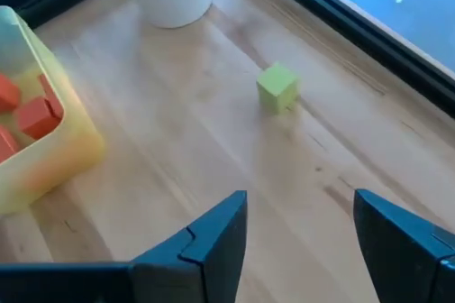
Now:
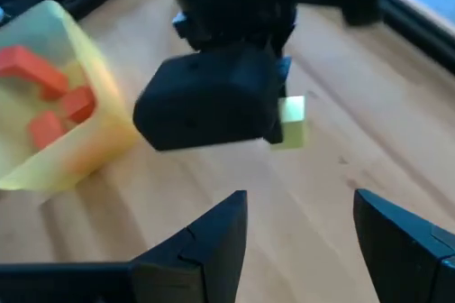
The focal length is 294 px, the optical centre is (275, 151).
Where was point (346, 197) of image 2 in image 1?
[325, 202]
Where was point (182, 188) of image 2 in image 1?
[155, 202]
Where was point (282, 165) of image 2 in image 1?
[259, 174]
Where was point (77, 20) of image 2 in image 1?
[32, 28]
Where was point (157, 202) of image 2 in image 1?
[127, 218]
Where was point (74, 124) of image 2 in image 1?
[31, 139]
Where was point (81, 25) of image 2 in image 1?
[37, 34]
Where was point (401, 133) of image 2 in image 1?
[371, 140]
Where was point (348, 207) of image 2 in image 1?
[325, 213]
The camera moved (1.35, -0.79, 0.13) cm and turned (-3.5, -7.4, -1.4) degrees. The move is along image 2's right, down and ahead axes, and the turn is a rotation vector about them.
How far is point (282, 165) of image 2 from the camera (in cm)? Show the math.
In image 1: (259, 174)
Lens distortion: small
Without the rotation = (259, 174) rotated by (3.5, 7.4, 1.4) degrees = (297, 156)
Shift in x = 297 - 282 = 15 px
Pixels from centre = 297 - 275 = 22 px
Depth = (focal length · move right - pixels from centre · move ahead) / shift = (294 · 1.35 - 22 · 0.13) / 15 = (396.9 - 2.86) / 15 = 394.04 / 15 = 26.3 cm
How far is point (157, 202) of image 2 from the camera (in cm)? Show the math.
In image 1: (127, 218)
Lens distortion: small
Without the rotation = (127, 218) rotated by (3.5, 7.4, 1.4) degrees = (172, 193)
Shift in x = 172 - 157 = 15 px
Pixels from centre = 172 - 275 = -103 px
Depth = (focal length · move right - pixels from centre · move ahead) / shift = (294 · 1.35 - (-103) · 0.13) / 15 = (396.9 - (-13.39)) / 15 = 410.29 / 15 = 27.4 cm
